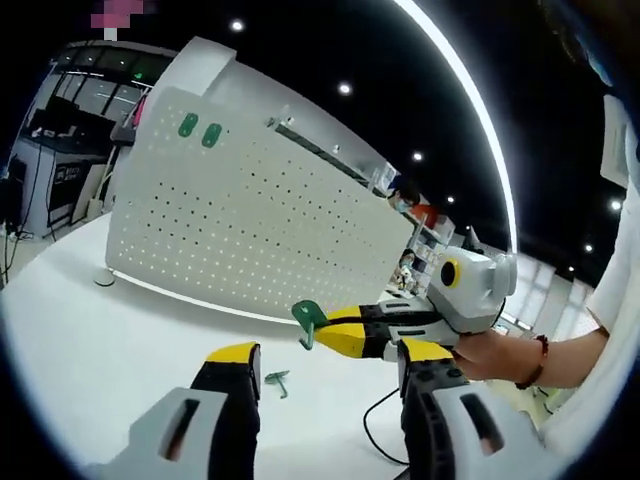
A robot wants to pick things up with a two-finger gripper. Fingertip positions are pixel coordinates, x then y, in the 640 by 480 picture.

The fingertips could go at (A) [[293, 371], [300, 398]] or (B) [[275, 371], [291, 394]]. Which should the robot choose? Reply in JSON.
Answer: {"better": "B", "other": "misses"}

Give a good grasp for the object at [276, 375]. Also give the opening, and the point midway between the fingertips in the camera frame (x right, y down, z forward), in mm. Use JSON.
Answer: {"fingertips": [[264, 371], [289, 384]], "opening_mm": 45, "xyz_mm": [-78, 213, 285]}

